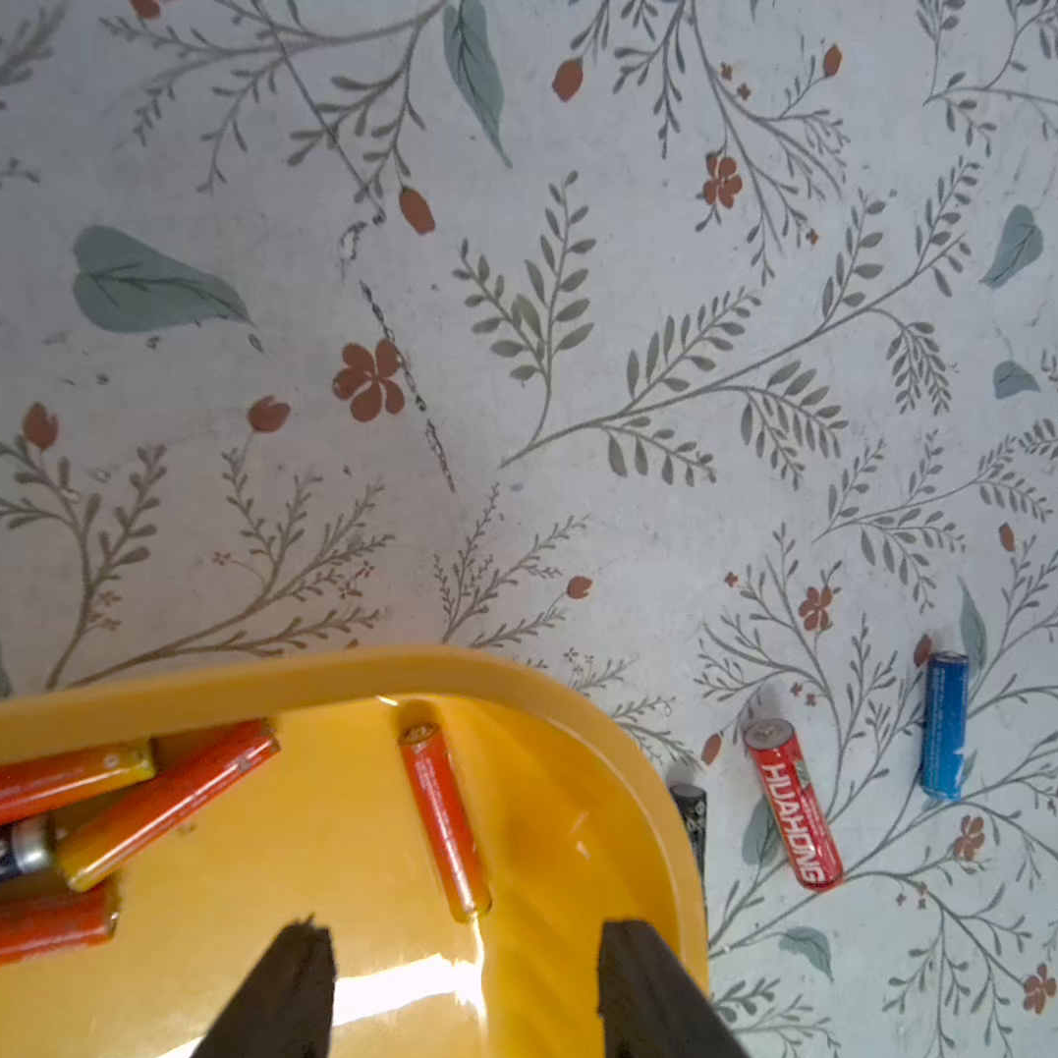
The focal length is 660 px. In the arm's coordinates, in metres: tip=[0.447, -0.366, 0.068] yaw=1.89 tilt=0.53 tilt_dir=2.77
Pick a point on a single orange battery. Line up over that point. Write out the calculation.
Single orange battery: at (444, 817)
Spot straight below the gripper: (391, 797)
Gap right in the image ~ 0.011 m
Gap up in the image ~ -0.004 m
Image right, in the arm's axes = (cos(yaw), sin(yaw)) = (cos(1.89), sin(1.89)) = (-0.314, 0.949)
Image up, in the arm's axes = (-sin(yaw), cos(yaw)) = (-0.949, -0.314)
Move = gap right * image right + gap up * image up = 0.011 * (-0.314, 0.949) + (-0.004) * (-0.949, -0.314) = (0.000, 0.012) m
Goal = tip + move = (0.447, -0.366) + (0.000, 0.012) = (0.447, -0.354) m
Length of the move = sqrt(0.000**2 + 0.012**2) = 0.012 m
Lined up before moving (within 0.02 m)? 0.012 < 0.02, so yes
